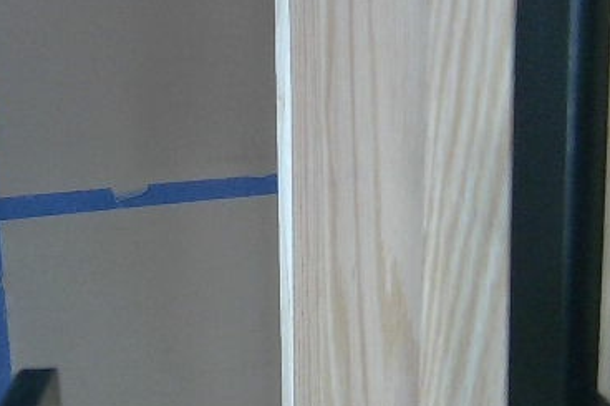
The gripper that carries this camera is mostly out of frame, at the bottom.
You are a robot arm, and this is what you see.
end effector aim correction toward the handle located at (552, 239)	3.7 cm to the right / 4.1 cm up
